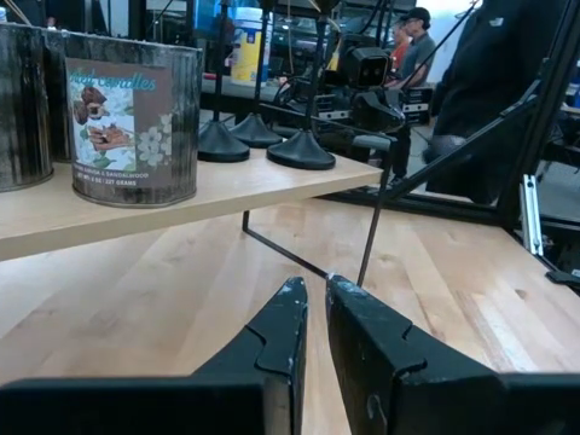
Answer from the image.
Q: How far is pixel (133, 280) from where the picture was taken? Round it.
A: That's 41 cm.
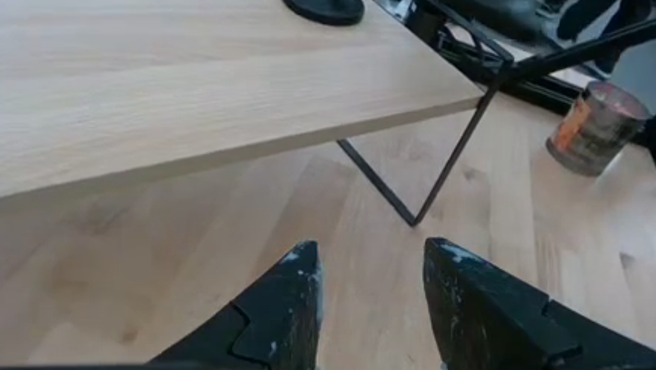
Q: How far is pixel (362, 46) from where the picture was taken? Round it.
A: That's 37 cm.
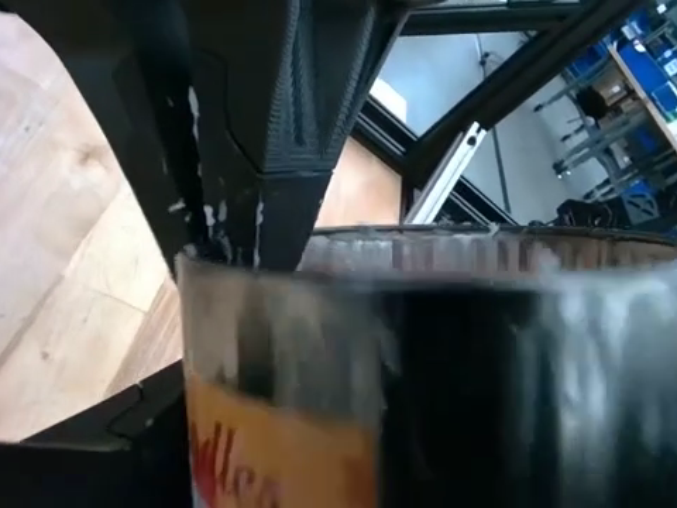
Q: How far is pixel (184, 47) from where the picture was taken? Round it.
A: That's 8 cm.
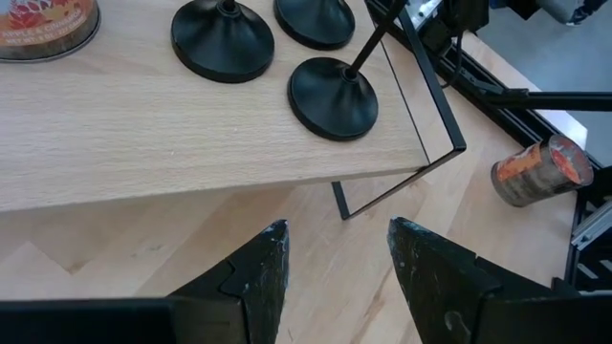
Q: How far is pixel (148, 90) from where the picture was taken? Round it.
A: That's 18 cm.
